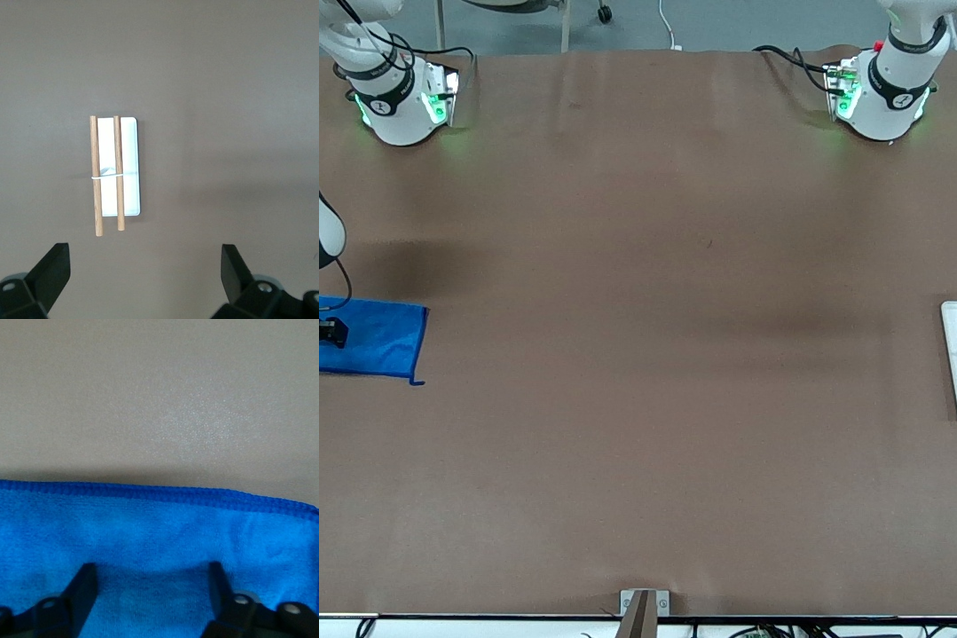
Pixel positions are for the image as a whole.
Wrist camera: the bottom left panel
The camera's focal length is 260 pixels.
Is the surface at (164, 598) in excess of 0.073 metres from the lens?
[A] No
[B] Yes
B

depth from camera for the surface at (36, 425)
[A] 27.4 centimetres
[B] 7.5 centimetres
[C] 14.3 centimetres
C

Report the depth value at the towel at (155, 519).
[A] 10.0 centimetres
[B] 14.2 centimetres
B

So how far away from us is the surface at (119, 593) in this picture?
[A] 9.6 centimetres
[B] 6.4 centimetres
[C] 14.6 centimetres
C

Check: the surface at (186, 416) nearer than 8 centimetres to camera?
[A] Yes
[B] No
B

